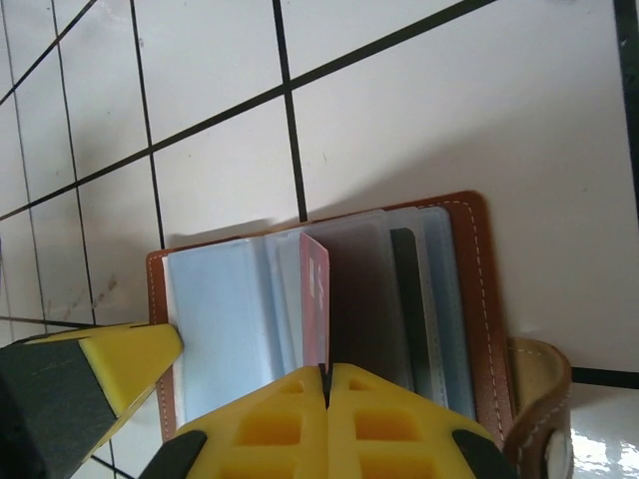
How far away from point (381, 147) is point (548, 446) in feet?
0.307

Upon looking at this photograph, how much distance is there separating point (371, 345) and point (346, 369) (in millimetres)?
33

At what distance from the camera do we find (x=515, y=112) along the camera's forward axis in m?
0.102

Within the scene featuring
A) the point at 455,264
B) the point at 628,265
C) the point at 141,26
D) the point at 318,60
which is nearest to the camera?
the point at 628,265

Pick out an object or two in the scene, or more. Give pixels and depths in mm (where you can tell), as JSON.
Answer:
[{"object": "black card", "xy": [404, 289], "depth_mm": 115}, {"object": "red card", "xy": [315, 293]}, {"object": "card holder", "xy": [484, 300], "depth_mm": 107}]

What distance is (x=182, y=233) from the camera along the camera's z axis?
197mm

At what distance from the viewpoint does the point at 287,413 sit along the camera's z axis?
70mm

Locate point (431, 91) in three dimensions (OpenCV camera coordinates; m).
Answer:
(0.033, -0.044, 0.114)

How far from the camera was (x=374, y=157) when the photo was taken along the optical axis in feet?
0.419

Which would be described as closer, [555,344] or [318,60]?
[555,344]

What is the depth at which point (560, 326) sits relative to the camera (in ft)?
0.326

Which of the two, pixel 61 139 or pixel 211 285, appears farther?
pixel 61 139

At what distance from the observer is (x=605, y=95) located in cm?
9.0

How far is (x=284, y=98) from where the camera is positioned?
0.489 feet

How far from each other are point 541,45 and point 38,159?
0.352m

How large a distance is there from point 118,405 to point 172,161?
0.114 meters

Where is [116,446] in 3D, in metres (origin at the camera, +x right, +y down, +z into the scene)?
(-0.138, 0.138, 0.266)

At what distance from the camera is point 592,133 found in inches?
3.62
